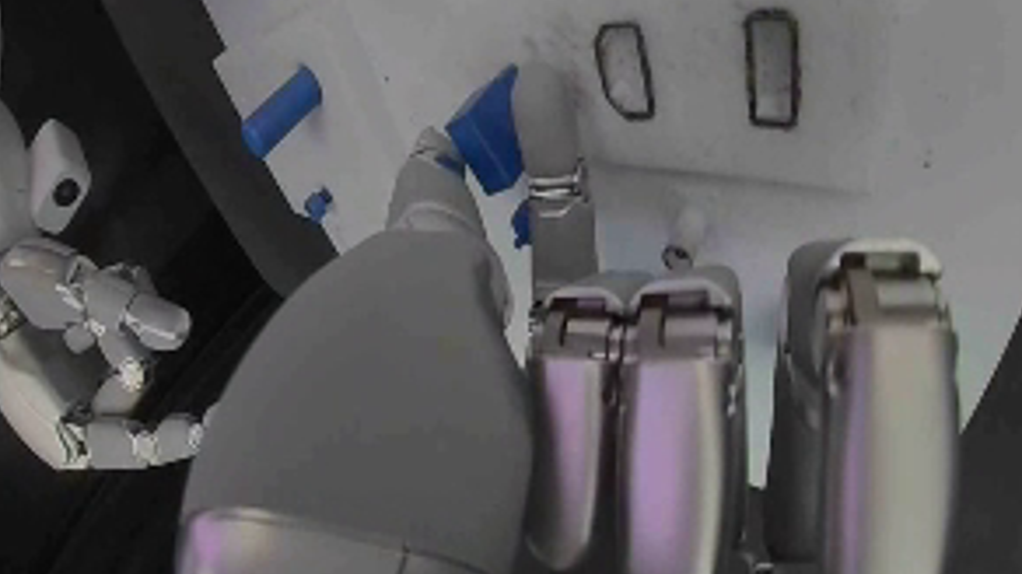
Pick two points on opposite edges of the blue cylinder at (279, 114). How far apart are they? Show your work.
Real size ≈ 3.7 cm
Edges: (248, 147), (317, 77)
Size in pixels = √((317 − 248)² + (147 − 77)²) = 98 px
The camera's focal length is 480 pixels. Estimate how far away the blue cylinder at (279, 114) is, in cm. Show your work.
Depth = focal length × real size ÷ size in pixels = 480 × 3.7 ÷ 98 = 18.1 cm
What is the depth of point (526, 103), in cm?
11.9
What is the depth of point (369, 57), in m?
0.183
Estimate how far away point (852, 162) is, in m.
0.090
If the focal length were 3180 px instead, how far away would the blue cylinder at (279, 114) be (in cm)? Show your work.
Depth = focal length × real size ÷ size in pixels = 3180 × 3.7 ÷ 98 = 120.1 cm
